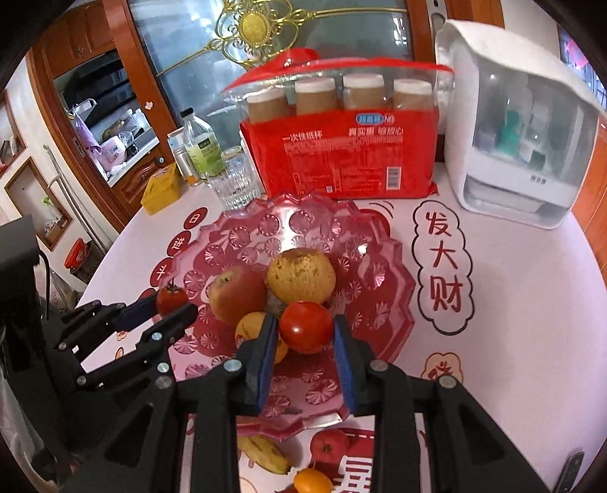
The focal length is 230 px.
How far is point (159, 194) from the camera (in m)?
0.483
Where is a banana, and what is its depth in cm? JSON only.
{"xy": [265, 453], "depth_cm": 15.1}
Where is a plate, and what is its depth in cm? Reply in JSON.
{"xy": [383, 276], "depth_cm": 21.5}
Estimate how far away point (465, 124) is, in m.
0.210
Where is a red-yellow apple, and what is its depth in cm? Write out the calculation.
Location: (237, 294)
Edge pixels: (210, 308), (264, 280)
Apparent span = sqrt((264 - 210)^2 + (308 - 280)^2) = 61 px
Real span: about 6.7 cm
Depth = focal length * real span / apparent span = 230 * 6.7 / 61 = 25.3 cm
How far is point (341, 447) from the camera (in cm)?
14.8
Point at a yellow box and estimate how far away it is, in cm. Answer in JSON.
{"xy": [161, 187], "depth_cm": 48.8}
